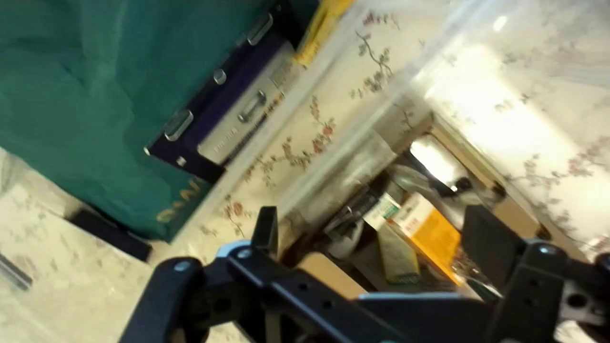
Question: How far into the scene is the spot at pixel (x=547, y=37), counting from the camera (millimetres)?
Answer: Roughly 400 millimetres from the viewpoint.

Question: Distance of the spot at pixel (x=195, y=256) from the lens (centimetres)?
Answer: Roughly 64 centimetres.

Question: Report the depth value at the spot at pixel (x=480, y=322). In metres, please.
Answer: Maybe 0.09 metres.

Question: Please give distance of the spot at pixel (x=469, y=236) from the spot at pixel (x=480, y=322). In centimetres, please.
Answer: Approximately 8 centimetres.

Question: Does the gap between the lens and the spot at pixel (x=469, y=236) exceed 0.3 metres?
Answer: no

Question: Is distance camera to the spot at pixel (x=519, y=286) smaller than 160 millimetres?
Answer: yes

